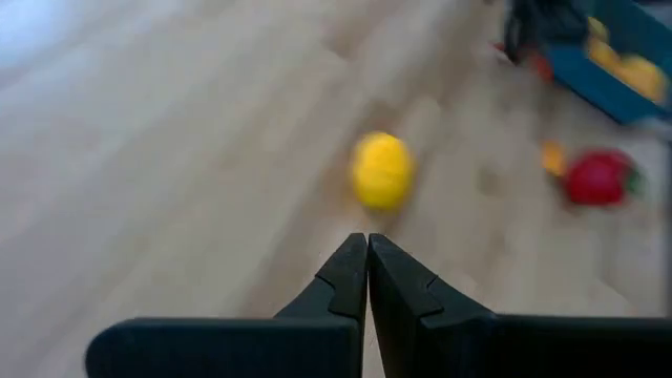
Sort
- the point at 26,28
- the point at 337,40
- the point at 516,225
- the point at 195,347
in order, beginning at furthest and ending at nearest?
the point at 337,40 → the point at 516,225 → the point at 26,28 → the point at 195,347

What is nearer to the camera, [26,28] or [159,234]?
[159,234]

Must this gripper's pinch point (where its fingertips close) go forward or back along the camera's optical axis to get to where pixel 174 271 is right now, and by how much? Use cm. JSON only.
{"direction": "forward", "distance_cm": 12.5}

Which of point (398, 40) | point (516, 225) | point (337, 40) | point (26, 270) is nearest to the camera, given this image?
point (26, 270)

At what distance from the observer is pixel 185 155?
269mm

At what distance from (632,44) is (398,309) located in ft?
2.23

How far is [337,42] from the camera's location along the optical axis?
37.6 cm

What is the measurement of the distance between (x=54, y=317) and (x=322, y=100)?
0.867ft

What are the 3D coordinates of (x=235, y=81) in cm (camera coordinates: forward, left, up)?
(31.2, 9.4, 10.2)

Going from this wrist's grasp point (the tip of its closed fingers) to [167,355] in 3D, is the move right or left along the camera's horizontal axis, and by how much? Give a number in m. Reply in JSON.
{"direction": "left", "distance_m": 0.028}

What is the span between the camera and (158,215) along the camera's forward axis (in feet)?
0.80

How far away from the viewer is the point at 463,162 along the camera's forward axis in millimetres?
364

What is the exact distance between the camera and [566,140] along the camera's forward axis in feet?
1.44

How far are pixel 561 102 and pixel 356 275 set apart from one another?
52.0cm

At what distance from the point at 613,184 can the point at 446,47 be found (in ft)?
0.81

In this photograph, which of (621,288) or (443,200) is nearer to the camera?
(443,200)

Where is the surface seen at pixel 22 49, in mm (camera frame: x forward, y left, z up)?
(261, 244, 110)

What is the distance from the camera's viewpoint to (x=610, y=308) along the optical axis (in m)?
0.35

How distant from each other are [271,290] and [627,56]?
2.073ft

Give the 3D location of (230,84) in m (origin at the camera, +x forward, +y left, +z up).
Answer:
(0.309, 0.098, 0.098)

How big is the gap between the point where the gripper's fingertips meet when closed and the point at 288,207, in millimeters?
178

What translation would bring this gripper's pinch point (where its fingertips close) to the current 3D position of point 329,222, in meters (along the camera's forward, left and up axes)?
(0.177, 0.018, -0.006)

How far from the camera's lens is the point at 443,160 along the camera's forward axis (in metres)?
0.36

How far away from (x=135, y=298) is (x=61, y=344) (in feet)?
0.14

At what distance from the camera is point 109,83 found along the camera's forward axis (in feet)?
0.89

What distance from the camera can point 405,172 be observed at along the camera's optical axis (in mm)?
275

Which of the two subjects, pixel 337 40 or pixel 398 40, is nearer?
pixel 337 40
